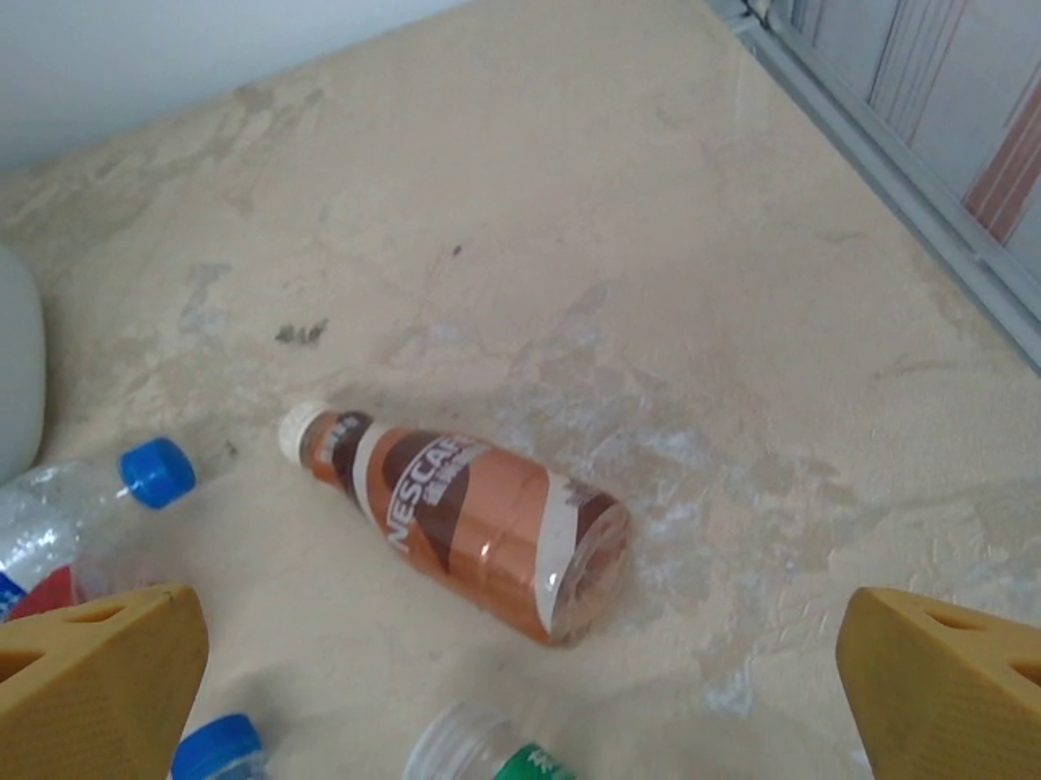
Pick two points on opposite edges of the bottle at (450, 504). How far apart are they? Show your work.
Physical span ≈ 5.4 cm
Endpoints: (418, 569), (483, 440)
Apparent span = √((483 − 418)² + (569 − 440)²) = 144 px
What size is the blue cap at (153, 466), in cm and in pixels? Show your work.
Physical span ≈ 2.8 cm
Endpoints: (141, 446), (173, 499)
Apparent span = √((173 − 141)² + (499 − 446)²) = 62 px
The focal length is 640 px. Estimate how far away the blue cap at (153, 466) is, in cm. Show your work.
Distance = focal length × physical span ÷ apparent span = 640 × 2.8 ÷ 62 = 28.9 cm
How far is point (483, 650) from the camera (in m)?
0.258
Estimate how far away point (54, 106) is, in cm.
48.8
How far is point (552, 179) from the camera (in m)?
0.383
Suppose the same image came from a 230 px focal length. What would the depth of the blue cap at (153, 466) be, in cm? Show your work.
Distance = focal length × physical span ÷ apparent span = 230 × 2.8 ÷ 62 = 10.4 cm
